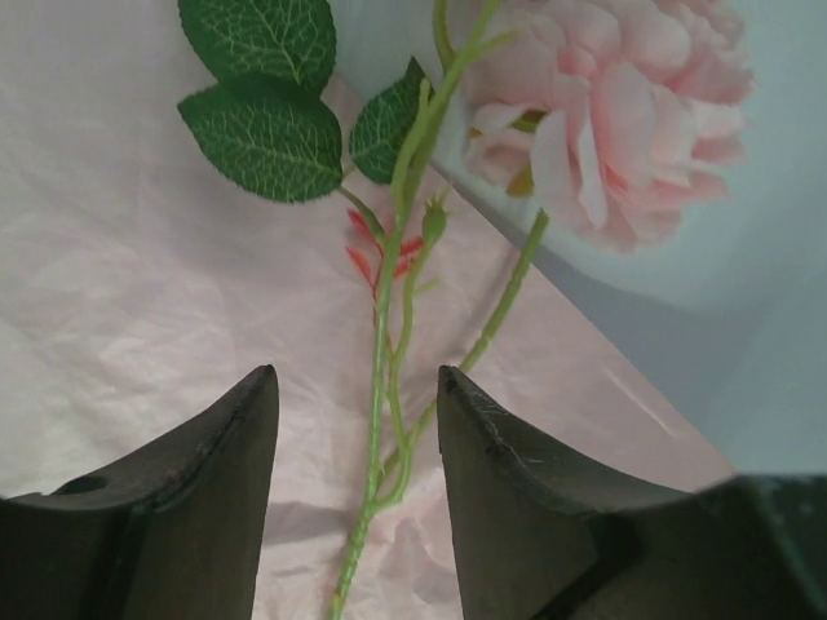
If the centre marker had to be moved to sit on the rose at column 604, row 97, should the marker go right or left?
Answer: right
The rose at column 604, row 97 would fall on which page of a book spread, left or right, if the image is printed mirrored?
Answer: left
